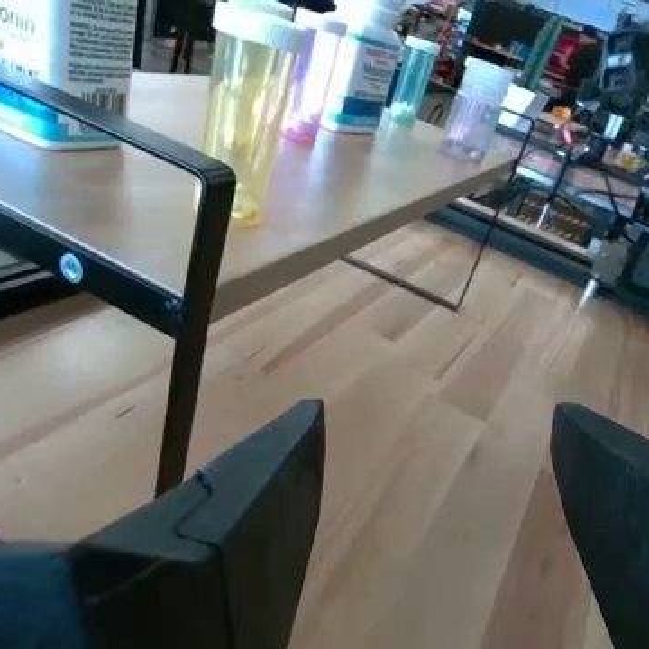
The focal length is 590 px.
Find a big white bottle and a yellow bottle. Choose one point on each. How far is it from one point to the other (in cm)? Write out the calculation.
Big white bottle: pixel (53, 73), depth: about 18.0 cm
Yellow bottle: pixel (255, 91), depth: about 16.3 cm
Offset in the image plane: about 6.8 cm
Depth offset = 18.0 - 16.3 = 1.7 cm
Total distance = sqrt(offset in the image plane^2 + depth offset^2) = sqrt(6.8^2 + 1.7^2) = 7.0 cm
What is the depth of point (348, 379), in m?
0.39
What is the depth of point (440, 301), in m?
0.54
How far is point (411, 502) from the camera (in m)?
0.31
